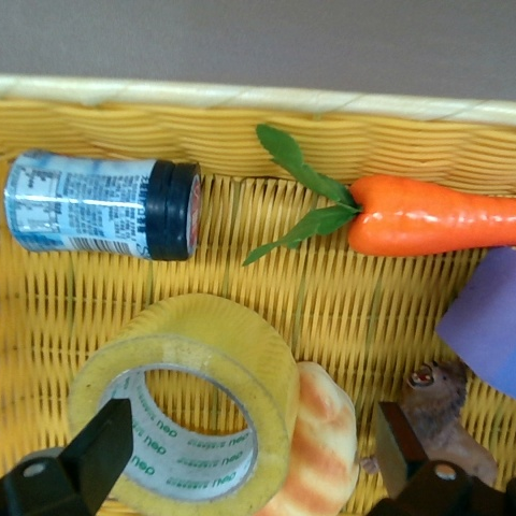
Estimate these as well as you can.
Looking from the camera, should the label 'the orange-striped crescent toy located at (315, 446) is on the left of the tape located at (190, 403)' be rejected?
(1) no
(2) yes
2
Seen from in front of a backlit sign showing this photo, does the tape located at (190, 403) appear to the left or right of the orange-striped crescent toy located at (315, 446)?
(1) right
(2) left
2
